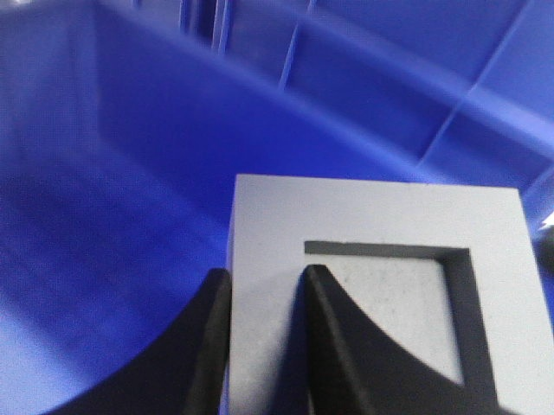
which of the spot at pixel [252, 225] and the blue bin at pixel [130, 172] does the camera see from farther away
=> the blue bin at pixel [130, 172]
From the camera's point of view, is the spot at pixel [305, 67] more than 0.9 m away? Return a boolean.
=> false
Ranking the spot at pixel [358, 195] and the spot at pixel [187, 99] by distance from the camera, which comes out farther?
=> the spot at pixel [187, 99]
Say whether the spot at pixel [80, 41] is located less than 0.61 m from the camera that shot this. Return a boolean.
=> true
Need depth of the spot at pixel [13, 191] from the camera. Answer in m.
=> 0.430 m
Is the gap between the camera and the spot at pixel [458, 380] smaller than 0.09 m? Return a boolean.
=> false
